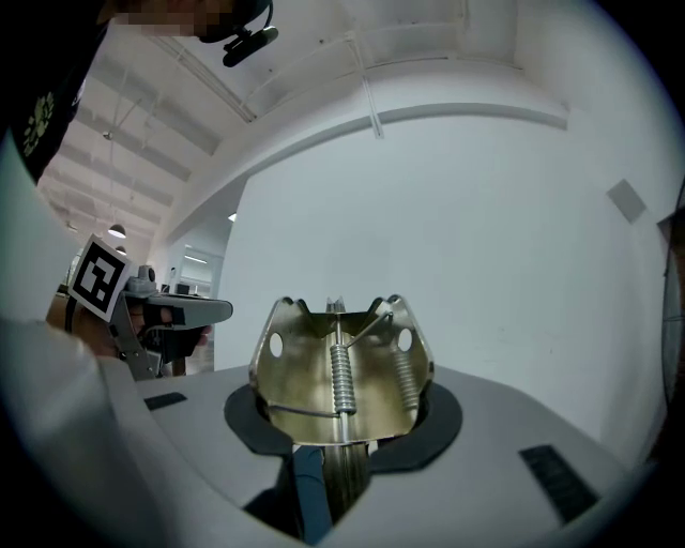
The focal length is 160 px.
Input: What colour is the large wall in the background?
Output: White
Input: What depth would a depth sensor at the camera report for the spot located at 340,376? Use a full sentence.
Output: The spot located at 340,376 sits 8.8cm from the camera.
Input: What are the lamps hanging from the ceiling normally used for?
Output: They are used to light the room.
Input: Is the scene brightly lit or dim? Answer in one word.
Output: Bright
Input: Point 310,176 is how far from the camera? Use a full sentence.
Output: The distance between the camera and point 310,176 comes out to 78.0cm.
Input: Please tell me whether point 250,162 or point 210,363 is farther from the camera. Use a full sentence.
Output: Measured from the camera, the farther of point 250,162 and point 210,363 is point 210,363.
